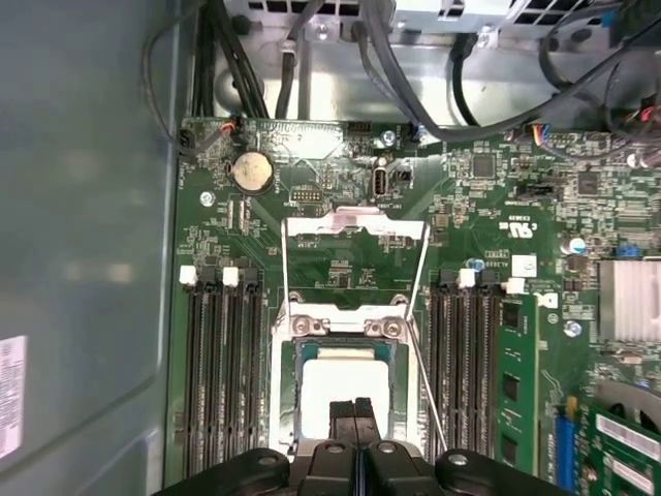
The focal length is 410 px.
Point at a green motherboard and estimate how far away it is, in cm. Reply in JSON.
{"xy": [448, 242], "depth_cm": 21.7}
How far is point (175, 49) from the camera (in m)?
0.208
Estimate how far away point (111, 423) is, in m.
0.157
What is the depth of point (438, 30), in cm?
15.0
